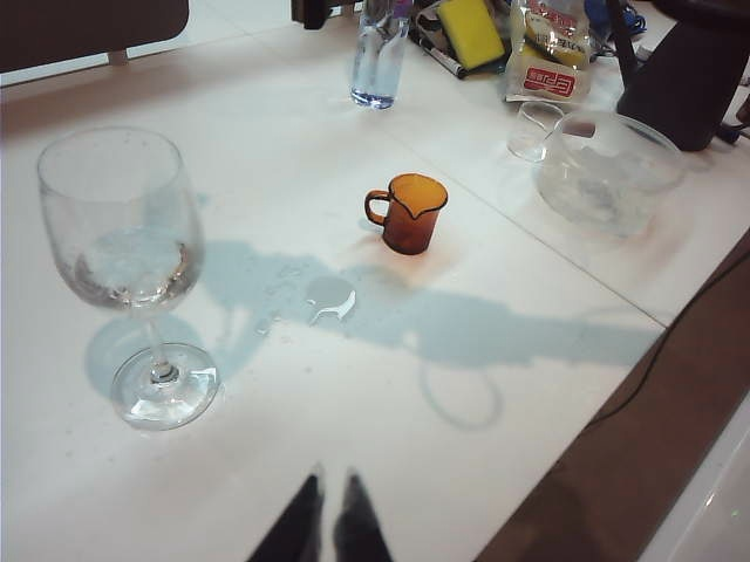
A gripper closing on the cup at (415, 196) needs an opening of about 0.076 metres.
